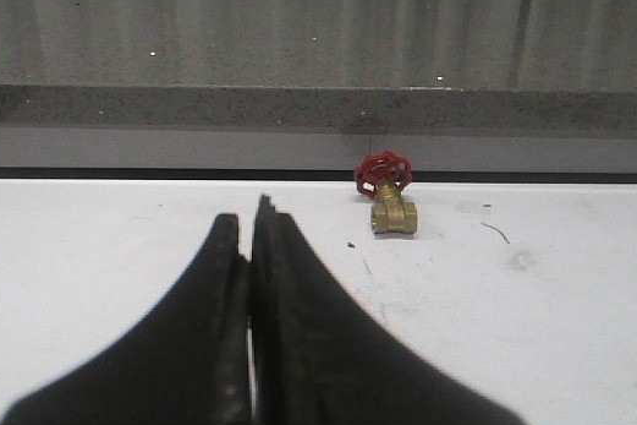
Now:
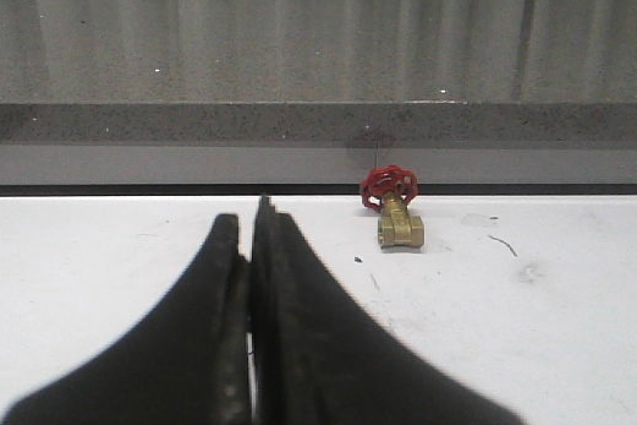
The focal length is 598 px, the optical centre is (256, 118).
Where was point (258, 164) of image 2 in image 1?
[253, 149]
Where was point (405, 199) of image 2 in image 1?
[399, 185]
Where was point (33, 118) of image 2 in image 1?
[26, 99]
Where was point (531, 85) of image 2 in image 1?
[527, 73]
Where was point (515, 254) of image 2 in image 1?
[507, 241]
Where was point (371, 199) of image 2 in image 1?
[365, 185]
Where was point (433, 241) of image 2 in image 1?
[426, 228]
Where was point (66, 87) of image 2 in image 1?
[60, 69]
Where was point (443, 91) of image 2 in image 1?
[439, 78]
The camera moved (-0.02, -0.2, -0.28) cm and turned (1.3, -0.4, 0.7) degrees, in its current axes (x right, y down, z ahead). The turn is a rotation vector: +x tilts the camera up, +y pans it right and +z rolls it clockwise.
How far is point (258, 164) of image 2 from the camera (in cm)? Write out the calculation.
In image 1: (253, 149)
Lens distortion: small
Without the rotation = (253, 149) rotated by (-1.3, 0.4, -0.7) degrees = (258, 163)
Parallax in y = 163 − 164 = -1 px, too small to triangulate
Estimated depth ≈ 58.3 cm
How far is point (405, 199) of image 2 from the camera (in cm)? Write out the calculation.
In image 1: (399, 185)
Lens distortion: small
Without the rotation = (399, 185) rotated by (-1.3, 0.4, -0.7) degrees = (405, 197)
Parallax in y = 197 − 199 = -2 px, too small to triangulate
Estimated depth ≈ 53.9 cm
